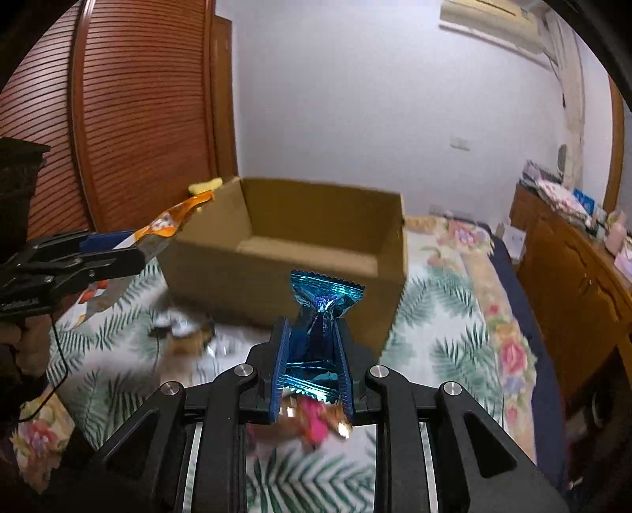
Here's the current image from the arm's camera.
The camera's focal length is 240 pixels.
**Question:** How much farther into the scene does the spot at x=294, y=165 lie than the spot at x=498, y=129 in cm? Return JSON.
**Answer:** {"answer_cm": 78.3}

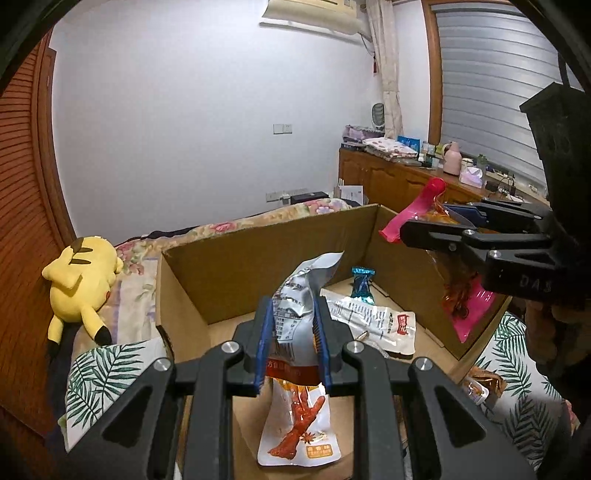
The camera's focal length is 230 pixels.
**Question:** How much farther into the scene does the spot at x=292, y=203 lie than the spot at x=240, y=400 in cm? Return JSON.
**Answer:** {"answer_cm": 188.8}

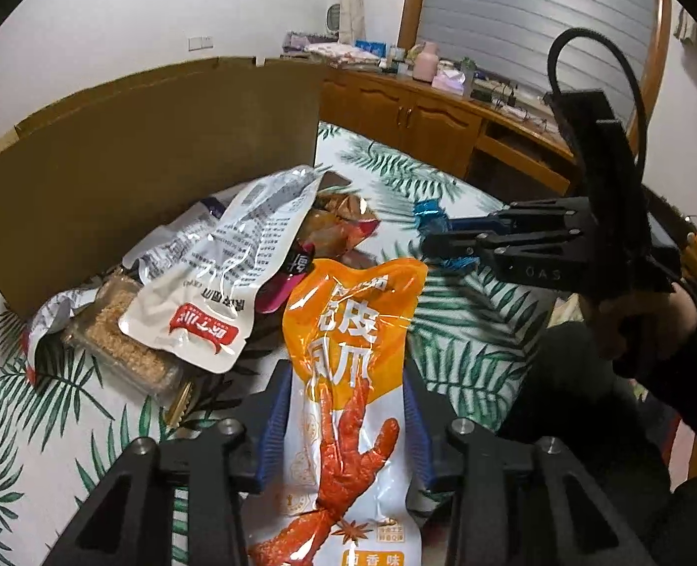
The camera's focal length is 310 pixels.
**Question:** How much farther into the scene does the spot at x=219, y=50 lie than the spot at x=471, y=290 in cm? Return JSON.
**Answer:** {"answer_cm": 120.4}

